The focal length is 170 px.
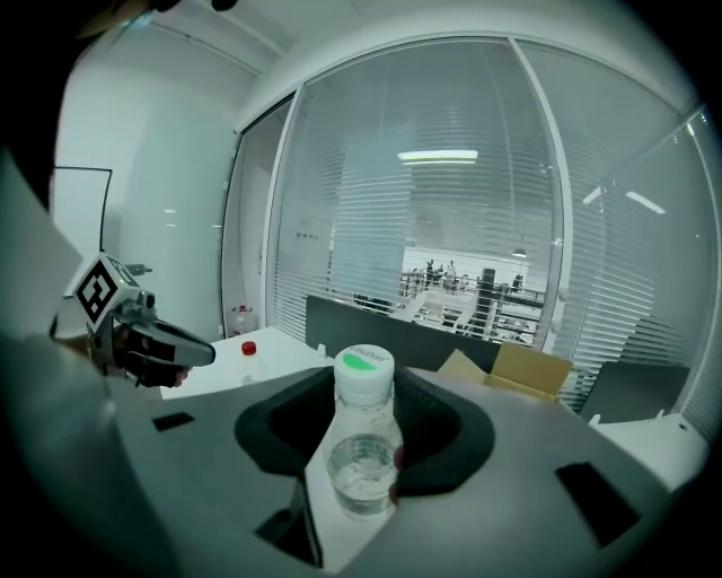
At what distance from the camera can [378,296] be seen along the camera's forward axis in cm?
64.2

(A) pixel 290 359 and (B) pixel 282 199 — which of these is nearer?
(A) pixel 290 359

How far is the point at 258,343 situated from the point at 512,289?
1.003 meters

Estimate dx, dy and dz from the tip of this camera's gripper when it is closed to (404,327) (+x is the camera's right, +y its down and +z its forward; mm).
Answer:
(139, 87, 414)

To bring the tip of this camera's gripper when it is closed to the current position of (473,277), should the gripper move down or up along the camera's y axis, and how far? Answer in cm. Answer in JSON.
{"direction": "up", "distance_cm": 7.3}

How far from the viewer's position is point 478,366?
0.414 metres

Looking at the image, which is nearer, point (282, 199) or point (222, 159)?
point (282, 199)

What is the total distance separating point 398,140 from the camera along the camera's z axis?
526 mm

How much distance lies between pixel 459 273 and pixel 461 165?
358 mm

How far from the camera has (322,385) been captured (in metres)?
0.088

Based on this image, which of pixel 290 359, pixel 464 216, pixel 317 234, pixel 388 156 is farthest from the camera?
pixel 317 234

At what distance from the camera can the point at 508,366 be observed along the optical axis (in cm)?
28.6

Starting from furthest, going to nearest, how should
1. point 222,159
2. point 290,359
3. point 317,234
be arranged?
point 222,159, point 317,234, point 290,359

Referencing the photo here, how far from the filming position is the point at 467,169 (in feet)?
1.430

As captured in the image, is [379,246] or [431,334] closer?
[431,334]

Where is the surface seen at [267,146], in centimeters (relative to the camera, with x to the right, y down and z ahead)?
(-123.8, -179.7, 169.2)

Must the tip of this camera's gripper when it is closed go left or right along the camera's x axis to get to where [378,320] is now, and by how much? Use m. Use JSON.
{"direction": "right", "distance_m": 0.060}

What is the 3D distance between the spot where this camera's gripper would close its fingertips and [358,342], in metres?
0.527

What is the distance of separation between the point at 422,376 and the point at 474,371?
1.122 feet

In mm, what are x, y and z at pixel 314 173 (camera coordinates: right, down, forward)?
(-237, -541, 732)

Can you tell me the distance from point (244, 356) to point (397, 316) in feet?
1.606

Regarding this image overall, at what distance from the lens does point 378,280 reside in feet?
2.085

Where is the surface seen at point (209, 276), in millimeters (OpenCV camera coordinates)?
(-1418, -71, 1259)

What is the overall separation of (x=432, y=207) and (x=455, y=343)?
0.436m

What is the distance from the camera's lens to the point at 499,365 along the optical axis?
0.987 feet

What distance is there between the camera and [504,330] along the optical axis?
427 millimetres

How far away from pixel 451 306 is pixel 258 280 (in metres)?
2.165
